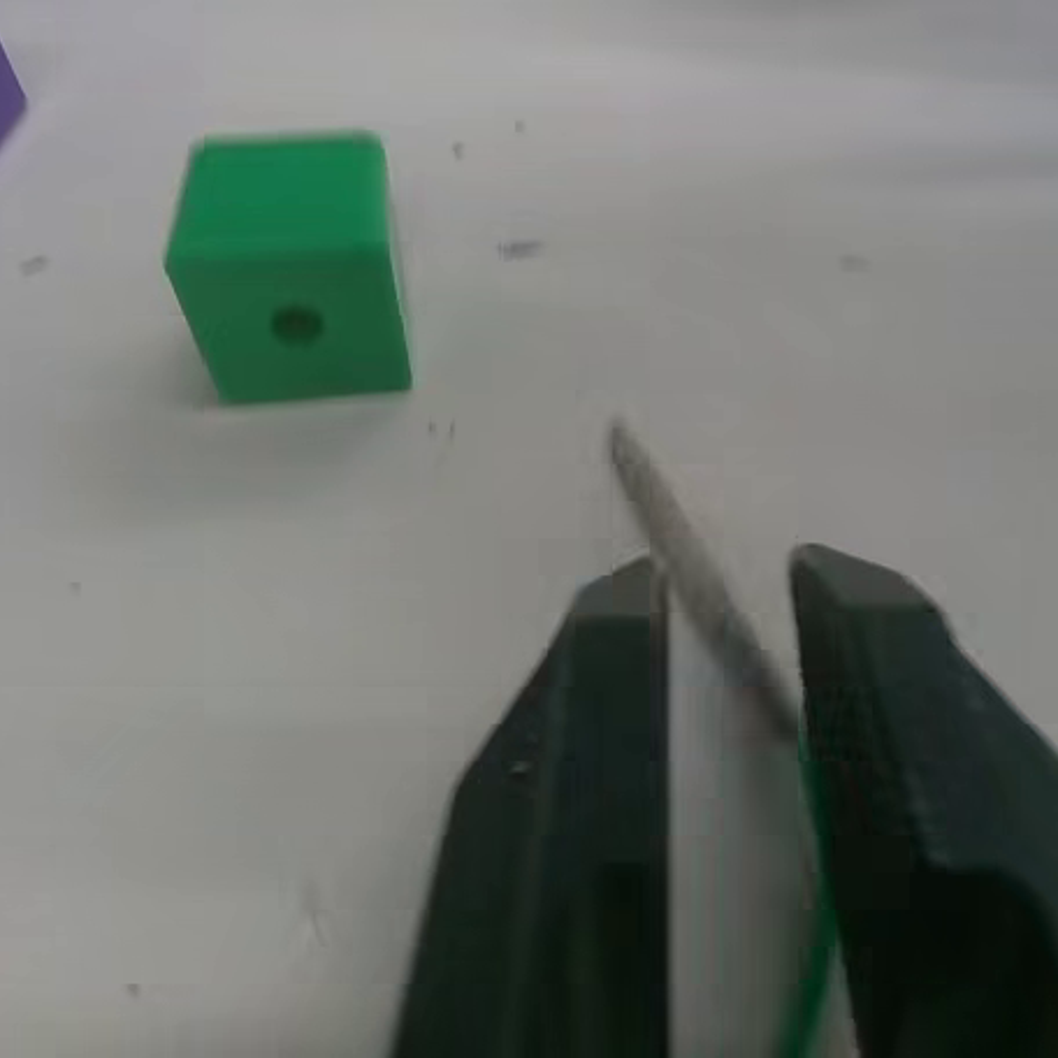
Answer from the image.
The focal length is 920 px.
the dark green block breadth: 3 centimeters
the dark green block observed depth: 12 centimeters
